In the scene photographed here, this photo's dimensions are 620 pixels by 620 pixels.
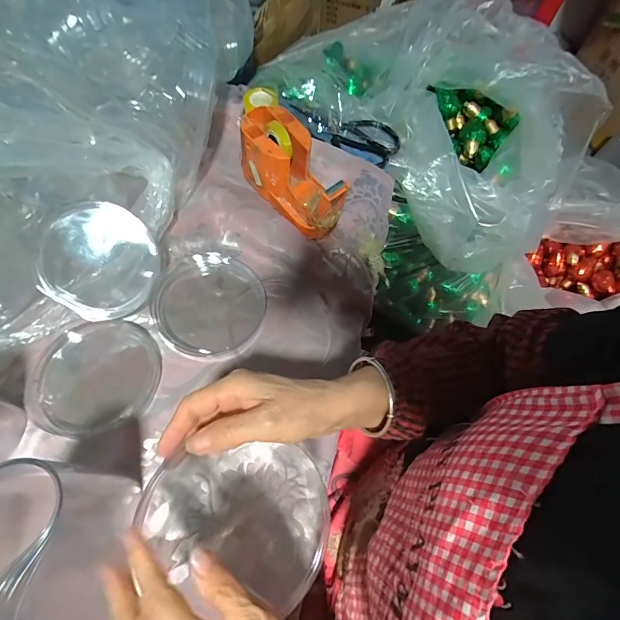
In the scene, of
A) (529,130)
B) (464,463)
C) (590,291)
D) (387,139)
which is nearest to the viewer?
(464,463)

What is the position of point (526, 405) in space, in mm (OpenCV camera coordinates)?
(143, 63, 246)

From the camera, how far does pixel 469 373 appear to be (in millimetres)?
327

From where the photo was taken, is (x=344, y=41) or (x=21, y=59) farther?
(x=344, y=41)

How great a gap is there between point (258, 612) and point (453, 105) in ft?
2.892

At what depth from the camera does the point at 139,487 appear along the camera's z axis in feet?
1.220

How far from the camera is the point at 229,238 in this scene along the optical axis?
1.616 feet

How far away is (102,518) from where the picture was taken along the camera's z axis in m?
0.335

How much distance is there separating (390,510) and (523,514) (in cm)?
14.9

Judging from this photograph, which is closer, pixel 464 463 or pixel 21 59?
pixel 464 463

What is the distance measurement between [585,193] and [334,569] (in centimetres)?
114.4

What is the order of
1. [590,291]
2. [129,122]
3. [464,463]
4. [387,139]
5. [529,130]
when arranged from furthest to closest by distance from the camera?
1. [590,291]
2. [529,130]
3. [387,139]
4. [129,122]
5. [464,463]

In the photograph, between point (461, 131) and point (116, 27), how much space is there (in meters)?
0.632

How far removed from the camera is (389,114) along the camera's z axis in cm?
61.1

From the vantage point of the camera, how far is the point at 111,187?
46.4 cm

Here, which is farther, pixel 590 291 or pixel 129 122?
pixel 590 291

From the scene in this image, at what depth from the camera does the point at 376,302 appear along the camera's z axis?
0.818 m

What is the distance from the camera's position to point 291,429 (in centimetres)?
24.3

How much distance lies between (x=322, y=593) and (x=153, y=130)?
1.815ft

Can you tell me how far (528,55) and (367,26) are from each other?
1.215 ft

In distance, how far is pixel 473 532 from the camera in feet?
0.684

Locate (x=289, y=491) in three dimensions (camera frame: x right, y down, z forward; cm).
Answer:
(-2.0, 18.3, 37.7)

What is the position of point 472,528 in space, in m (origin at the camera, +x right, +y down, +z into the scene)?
(0.091, 0.123, 0.210)
